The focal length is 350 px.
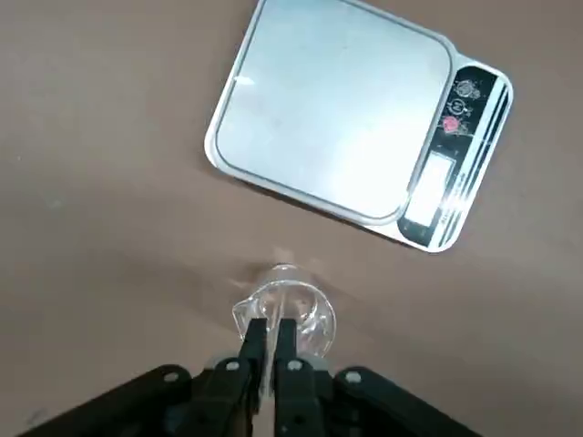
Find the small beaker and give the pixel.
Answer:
(284, 314)

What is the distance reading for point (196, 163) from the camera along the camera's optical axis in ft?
0.92

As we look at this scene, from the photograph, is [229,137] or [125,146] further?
[125,146]

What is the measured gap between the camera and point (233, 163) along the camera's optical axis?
246mm

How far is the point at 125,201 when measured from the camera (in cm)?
27.9

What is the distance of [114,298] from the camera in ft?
0.93

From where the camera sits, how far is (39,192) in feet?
0.91

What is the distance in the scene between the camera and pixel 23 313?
28.1cm

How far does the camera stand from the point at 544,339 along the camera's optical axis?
297mm

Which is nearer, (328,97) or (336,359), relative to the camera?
(328,97)

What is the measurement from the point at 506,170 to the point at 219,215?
0.24 m

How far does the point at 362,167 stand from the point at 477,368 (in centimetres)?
20.0

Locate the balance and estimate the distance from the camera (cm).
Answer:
[351,115], 24.7 cm

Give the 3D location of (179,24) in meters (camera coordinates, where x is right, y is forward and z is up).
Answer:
(-0.088, 0.273, 0.155)

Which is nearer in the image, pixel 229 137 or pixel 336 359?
pixel 229 137

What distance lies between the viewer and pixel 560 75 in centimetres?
28.5

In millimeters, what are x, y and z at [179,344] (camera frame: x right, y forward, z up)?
(-92, 286, -99)

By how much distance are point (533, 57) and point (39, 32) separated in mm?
389

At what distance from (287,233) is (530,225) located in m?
0.20
